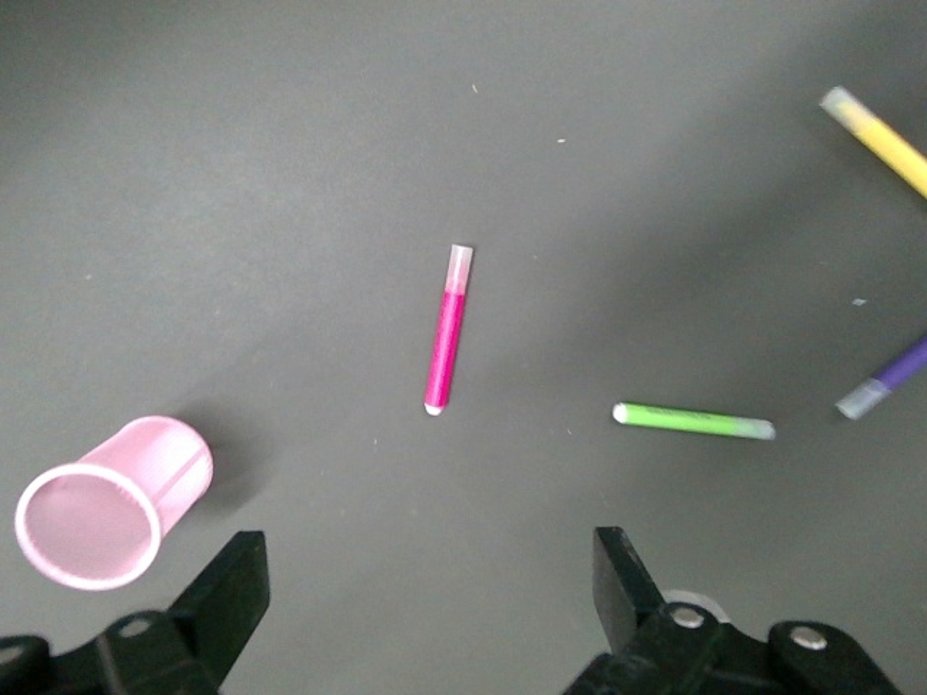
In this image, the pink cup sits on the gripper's left.
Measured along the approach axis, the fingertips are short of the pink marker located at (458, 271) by 272 millimetres.
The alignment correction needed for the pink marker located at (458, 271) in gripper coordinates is 3 millimetres right and 101 millimetres up.
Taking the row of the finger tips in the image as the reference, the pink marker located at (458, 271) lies above it.
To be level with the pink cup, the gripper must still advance 249 millimetres.
